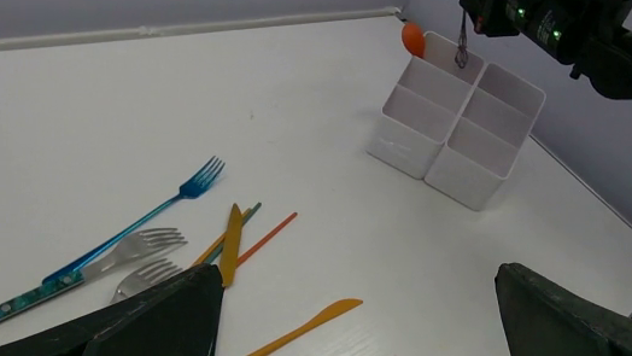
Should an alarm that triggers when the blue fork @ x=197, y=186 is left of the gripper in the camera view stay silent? no
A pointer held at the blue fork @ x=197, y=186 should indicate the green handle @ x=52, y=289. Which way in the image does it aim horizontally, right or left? left
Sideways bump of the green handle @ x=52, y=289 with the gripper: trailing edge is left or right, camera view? right
